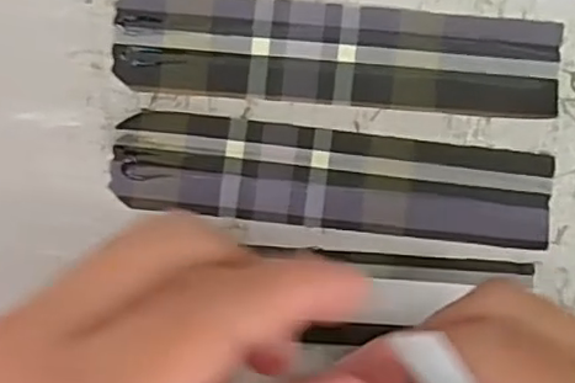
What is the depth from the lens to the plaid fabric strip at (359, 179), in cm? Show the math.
Opposite edges: (113, 154), (550, 204)
Real size across the line of sight: about 14.1 cm
Size in the image = sqrt((550 - 113)^2 + (204 - 154)^2) = 440 px
Focal length: about 750 px
Distance = focal length * real size / size in the image = 750 * 14.1 / 440 = 24.0 cm
